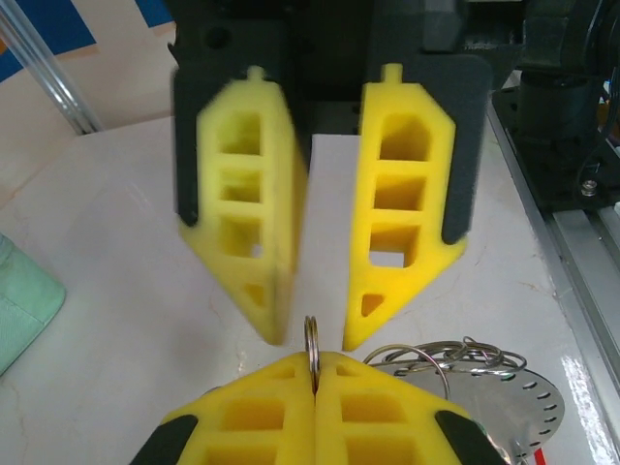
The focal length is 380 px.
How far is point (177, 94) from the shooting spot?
8.7cm

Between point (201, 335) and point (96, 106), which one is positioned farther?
point (96, 106)

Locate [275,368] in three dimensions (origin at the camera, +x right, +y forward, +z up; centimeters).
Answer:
(-0.8, 8.2, -3.0)

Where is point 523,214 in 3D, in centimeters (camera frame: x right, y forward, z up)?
(17.3, 30.7, 1.4)

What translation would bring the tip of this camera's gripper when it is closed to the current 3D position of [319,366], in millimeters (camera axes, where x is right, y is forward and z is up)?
(0, -11, 6)

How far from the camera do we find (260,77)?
0.086 meters

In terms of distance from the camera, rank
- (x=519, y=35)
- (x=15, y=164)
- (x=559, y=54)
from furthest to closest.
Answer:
1. (x=15, y=164)
2. (x=559, y=54)
3. (x=519, y=35)

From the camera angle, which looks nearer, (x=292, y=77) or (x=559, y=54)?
(x=292, y=77)

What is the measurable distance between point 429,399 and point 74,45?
850 millimetres

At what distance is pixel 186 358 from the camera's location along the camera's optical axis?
11.63 inches

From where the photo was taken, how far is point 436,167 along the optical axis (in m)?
0.081

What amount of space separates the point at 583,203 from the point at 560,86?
95 mm

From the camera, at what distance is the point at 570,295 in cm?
25.0

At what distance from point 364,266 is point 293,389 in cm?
3.1

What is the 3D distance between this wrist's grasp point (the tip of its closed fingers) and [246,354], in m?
0.205

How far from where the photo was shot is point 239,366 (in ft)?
0.912

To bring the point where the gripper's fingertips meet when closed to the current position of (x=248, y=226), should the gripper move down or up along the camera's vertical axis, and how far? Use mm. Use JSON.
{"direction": "up", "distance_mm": 36}

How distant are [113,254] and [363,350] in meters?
0.305

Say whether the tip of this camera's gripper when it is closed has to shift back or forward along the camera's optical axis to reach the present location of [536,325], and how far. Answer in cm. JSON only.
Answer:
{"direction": "forward", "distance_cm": 14.8}

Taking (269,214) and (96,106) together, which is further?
(96,106)

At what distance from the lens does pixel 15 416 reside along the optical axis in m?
0.299

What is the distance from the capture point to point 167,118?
26.38 inches

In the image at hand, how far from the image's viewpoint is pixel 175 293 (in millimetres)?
351

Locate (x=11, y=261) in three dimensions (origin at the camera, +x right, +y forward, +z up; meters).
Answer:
(-0.266, 0.335, -0.026)

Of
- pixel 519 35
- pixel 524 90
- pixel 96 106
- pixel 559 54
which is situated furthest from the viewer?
pixel 96 106

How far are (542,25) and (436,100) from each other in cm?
26.5

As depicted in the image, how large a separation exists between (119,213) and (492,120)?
1.490 ft
